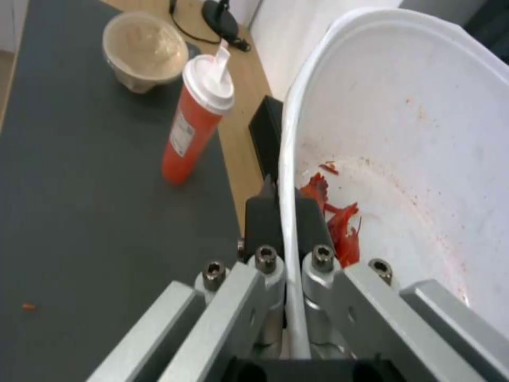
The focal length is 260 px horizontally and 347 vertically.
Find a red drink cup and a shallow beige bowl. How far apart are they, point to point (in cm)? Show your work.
Red drink cup: pixel (195, 124), depth ≈ 42.7 cm
Shallow beige bowl: pixel (143, 50), depth ≈ 61.2 cm
Offset across the image ≈ 23.7 cm
Depth offset = 61.2 − 42.7 = 18.5 cm
Total distance = √(offset across the image² + depth offset²) = √(23.7² + 18.5²) = 30.1 cm
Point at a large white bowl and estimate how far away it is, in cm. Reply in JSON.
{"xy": [403, 132], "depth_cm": 20.0}
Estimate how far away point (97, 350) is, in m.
0.339
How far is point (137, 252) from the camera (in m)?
0.423
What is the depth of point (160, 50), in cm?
63.6
